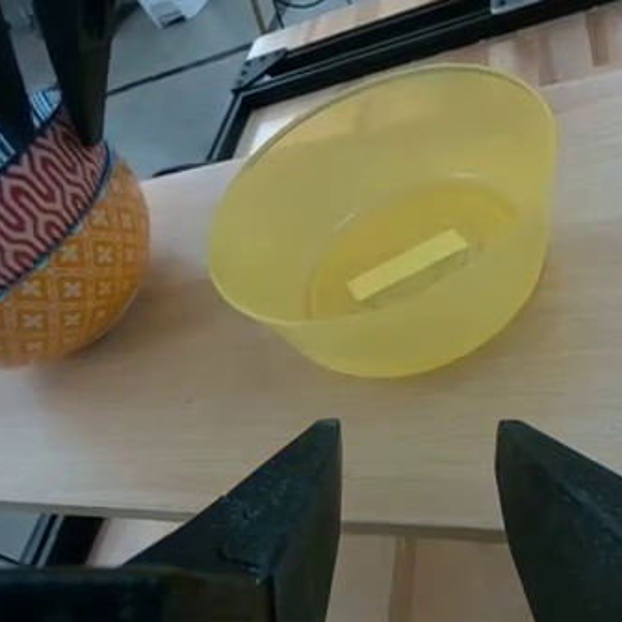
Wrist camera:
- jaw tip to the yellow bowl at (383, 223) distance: 15.0 cm.
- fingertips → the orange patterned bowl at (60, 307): 18.1 cm.
